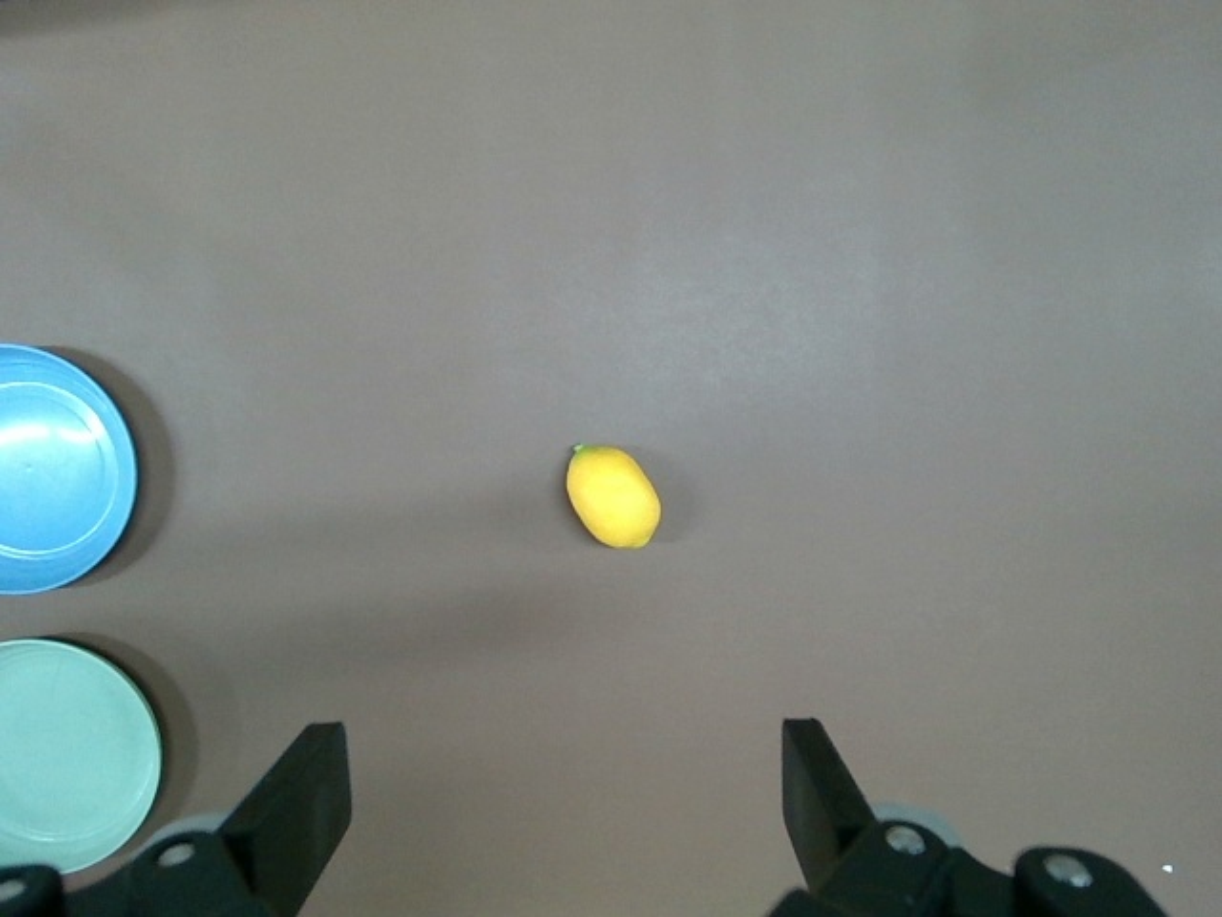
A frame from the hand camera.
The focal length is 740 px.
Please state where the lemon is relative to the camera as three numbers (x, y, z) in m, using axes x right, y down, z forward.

(0.001, 0.033, 0.567)

